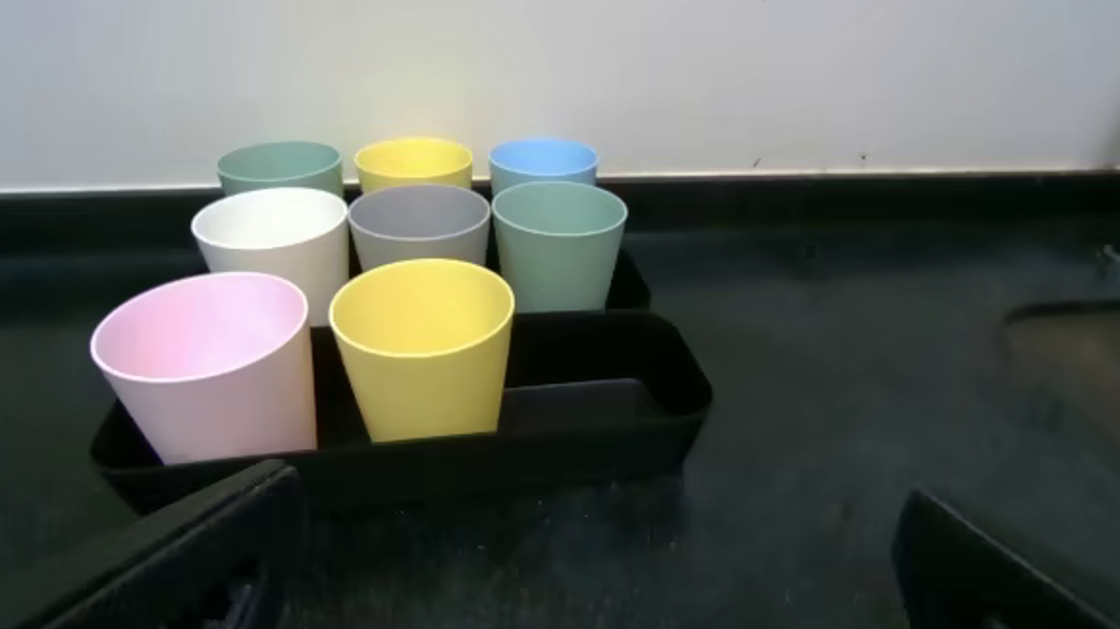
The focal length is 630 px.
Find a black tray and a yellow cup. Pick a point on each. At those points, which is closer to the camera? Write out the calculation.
Black tray: at (608, 394), depth ≈ 34.2 cm
Yellow cup: at (423, 309), depth ≈ 28.9 cm
Comparison: 28.9 < 34.2
Closer to the camera: yellow cup
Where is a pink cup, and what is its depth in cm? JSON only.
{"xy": [201, 348], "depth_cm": 27.2}
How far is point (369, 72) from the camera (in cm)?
42.9
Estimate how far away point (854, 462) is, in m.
0.32
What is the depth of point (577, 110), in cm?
47.5
